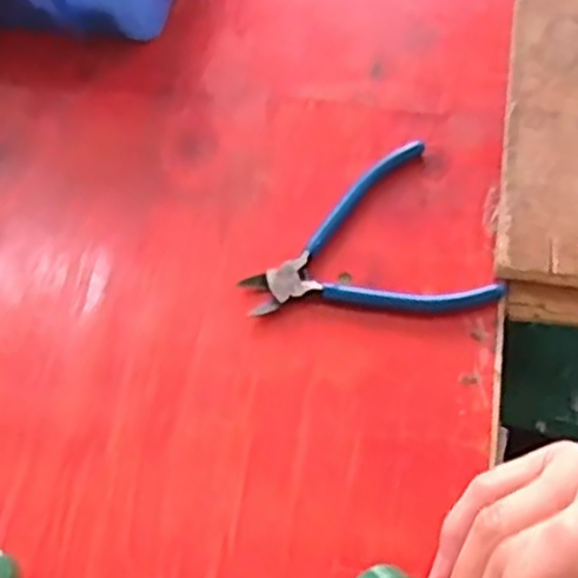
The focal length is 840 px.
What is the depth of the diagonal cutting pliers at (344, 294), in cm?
50.1
